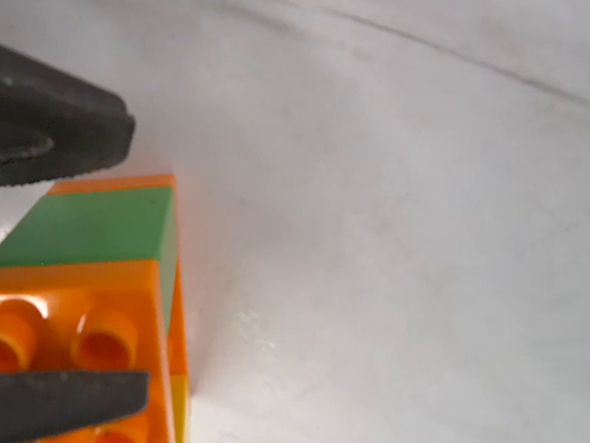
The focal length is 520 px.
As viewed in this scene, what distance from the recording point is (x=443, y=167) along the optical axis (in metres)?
0.14

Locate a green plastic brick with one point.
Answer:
(91, 226)

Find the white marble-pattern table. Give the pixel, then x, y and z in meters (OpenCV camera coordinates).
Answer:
(542, 382), at (0.062, 0.041, 0.160)

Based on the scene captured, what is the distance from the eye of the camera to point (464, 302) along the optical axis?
150mm

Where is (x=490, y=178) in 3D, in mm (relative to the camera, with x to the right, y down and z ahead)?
(42, -8, 140)

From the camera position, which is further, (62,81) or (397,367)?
(397,367)

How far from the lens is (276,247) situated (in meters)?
0.14

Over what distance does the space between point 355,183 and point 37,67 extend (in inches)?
3.23

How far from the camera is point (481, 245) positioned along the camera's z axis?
14.5cm

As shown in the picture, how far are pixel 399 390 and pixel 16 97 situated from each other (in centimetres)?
12.6

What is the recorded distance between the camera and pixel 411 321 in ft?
0.49

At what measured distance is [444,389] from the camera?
157 mm

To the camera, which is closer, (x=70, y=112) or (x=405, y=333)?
(x=70, y=112)

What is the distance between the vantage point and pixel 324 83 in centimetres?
12.6

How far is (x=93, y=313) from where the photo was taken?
7.0 cm

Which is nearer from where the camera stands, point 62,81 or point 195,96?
point 62,81

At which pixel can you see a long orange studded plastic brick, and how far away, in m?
[91,333], 0.069 m

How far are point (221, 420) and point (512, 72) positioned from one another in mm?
108

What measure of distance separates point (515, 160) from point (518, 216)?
13 mm

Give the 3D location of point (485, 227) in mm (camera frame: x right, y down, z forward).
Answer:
(43, 2, 144)
